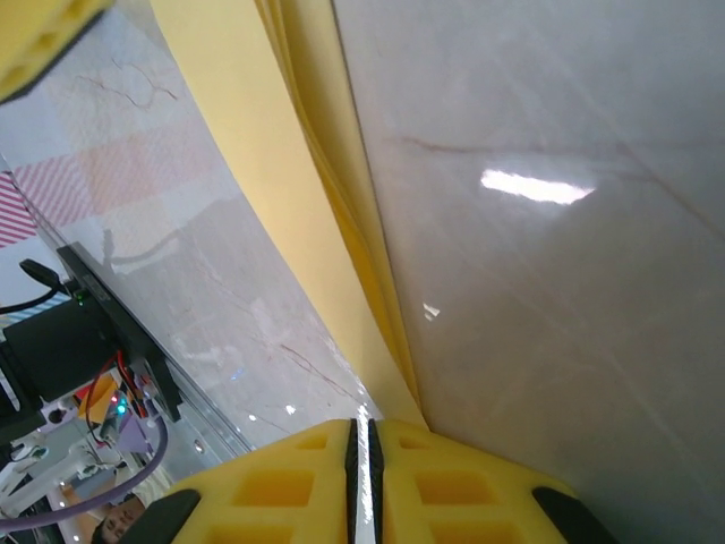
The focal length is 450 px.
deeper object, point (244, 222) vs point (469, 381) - Point (244, 222).
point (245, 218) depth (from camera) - 4.0 inches.
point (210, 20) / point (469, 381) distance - 2.8 inches.
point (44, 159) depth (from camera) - 10.8 inches.
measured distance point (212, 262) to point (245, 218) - 1.4 inches.
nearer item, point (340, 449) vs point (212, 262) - Point (340, 449).
